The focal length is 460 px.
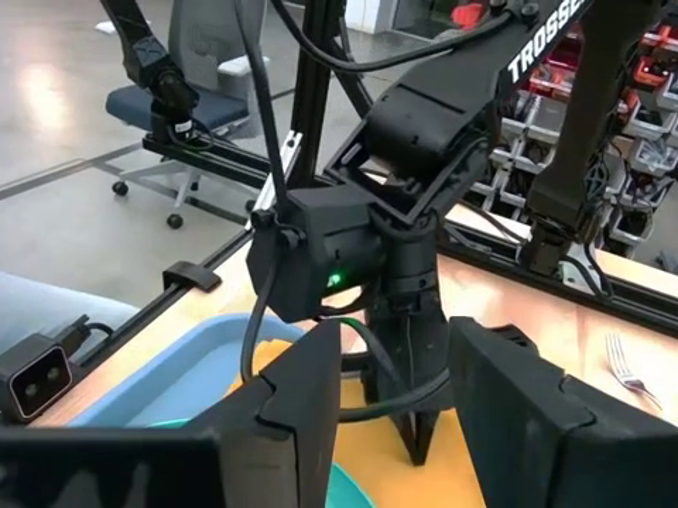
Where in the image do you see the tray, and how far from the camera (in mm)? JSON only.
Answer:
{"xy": [184, 370], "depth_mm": 398}

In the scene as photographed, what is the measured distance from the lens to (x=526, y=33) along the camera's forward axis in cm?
28.1

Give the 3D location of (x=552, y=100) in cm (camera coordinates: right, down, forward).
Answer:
(94.9, -67.8, 199.3)

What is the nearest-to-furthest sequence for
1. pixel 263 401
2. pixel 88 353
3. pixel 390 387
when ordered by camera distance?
pixel 263 401 → pixel 390 387 → pixel 88 353

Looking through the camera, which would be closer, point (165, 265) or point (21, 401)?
point (21, 401)

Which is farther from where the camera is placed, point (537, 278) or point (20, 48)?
point (20, 48)

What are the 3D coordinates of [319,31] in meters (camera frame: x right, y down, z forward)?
(-0.023, -0.269, 0.552)

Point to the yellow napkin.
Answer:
[461, 466]

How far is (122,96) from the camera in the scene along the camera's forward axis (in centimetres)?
192.2

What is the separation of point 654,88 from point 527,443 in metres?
2.181

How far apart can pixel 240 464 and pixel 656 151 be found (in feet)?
7.286

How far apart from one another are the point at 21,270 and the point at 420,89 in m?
1.927

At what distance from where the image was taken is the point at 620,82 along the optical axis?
1.412 ft

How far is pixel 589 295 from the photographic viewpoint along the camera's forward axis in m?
0.583

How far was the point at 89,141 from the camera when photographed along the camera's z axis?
265.9 cm

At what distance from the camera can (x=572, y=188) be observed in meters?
0.514

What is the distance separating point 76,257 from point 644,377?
1940 mm

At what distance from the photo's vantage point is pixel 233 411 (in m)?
0.062

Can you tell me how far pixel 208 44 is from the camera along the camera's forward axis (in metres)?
2.014

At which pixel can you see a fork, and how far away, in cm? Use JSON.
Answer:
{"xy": [632, 378], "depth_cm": 48.5}
